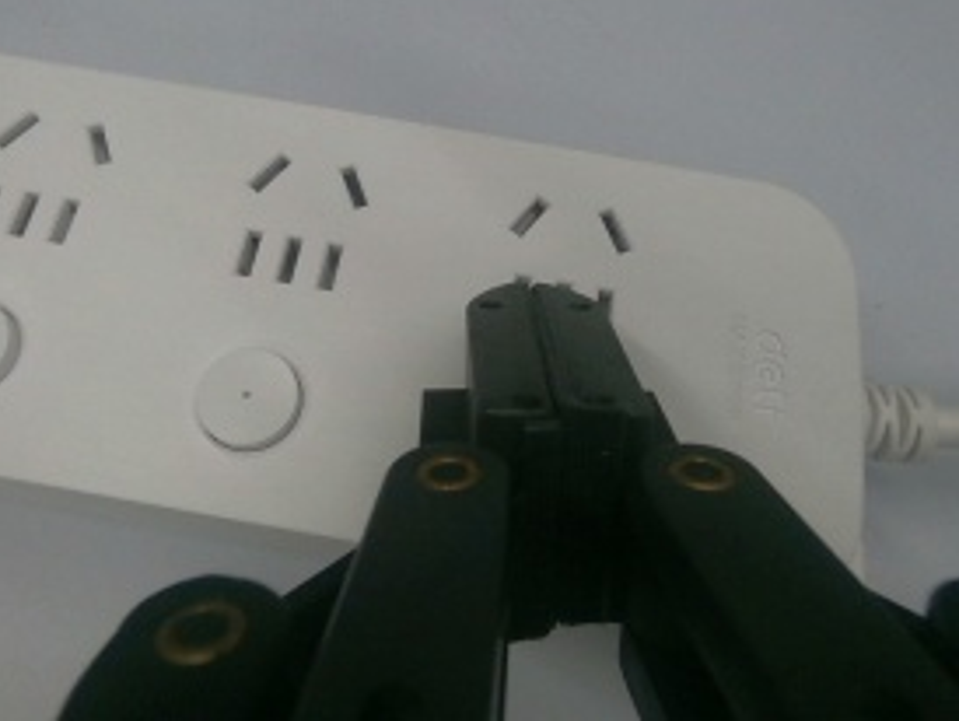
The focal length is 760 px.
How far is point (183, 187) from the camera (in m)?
0.12
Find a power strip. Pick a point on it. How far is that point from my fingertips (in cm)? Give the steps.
Where the fingertips would meet: pixel (507, 345), depth ≈ 11.2 cm
Power strip: pixel (85, 281), depth ≈ 11.3 cm
Ahead = object depth - fingertip depth = 11.3 - 11.2 = 0.1 cm
Right of the fingertips ≈ -6.2 cm
Down from the fingertips ≈ -0.9 cm
Straight-line distance = sqrt(ahead^2 + right^2 + down^2) = sqrt(0.1^2 + (-6.2)^2 + (-0.9)^2) = 6.3 cm
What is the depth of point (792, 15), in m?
0.18
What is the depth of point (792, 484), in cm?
10.5
